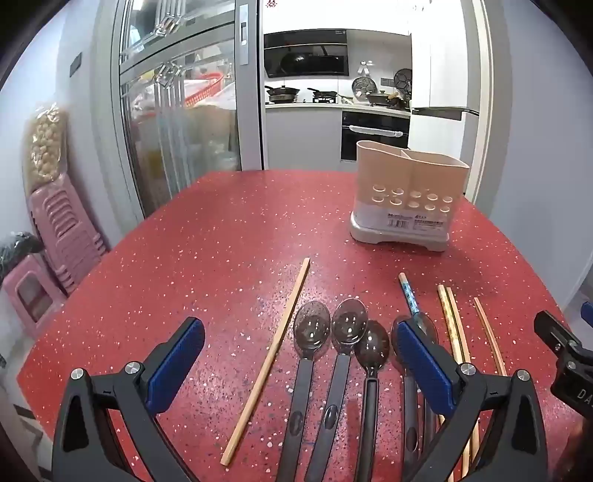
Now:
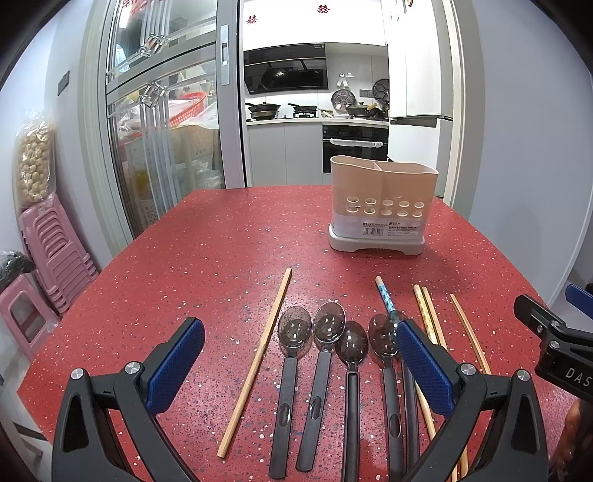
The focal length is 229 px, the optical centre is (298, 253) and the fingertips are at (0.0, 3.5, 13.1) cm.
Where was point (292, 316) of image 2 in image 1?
[309, 311]
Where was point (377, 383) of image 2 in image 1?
[396, 392]
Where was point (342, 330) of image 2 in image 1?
[363, 331]
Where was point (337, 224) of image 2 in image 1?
[360, 213]
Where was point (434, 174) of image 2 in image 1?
[465, 168]
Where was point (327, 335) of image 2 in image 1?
[347, 336]
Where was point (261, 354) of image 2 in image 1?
[273, 353]
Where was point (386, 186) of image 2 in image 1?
[415, 177]
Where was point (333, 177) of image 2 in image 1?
[358, 163]
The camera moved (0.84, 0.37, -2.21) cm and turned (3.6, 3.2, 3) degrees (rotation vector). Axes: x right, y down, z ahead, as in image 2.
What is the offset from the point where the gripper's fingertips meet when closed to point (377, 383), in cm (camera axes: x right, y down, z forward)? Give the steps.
Match in image 1: (396, 392)
Lens distortion: too large to triangulate
Estimated depth ≈ 16.3 cm
Right of the camera ≈ 6.6 cm
Down from the camera ≈ 11.0 cm
Offset = (right, down, depth) - fingertips = (6.6, 11.0, 16.3) - (0.0, 3.5, 13.1) = (6.6, 7.5, 3.2) cm
If I closed now, would that point be between the fingertips? no
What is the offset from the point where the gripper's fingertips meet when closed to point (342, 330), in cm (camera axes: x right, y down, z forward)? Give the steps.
Match in image 1: (363, 331)
Lens distortion: too large to triangulate
Estimated depth ≈ 20.3 cm
Right of the camera ≈ 4.0 cm
Down from the camera ≈ 7.2 cm
Offset = (right, down, depth) - fingertips = (4.0, 7.2, 20.3) - (0.0, 3.5, 13.1) = (4.0, 3.7, 7.2) cm
If I closed now, would that point be between the fingertips? no
